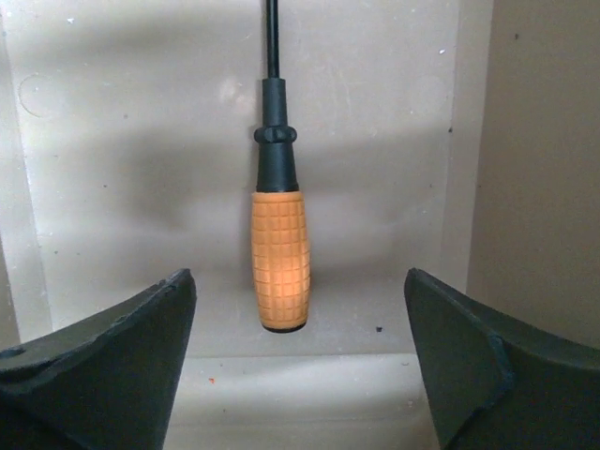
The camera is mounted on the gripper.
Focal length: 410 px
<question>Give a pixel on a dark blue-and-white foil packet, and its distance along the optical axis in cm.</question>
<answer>There isn't a dark blue-and-white foil packet in this view.</answer>
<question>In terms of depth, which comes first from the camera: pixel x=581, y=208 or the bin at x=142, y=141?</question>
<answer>That's pixel x=581, y=208.</answer>
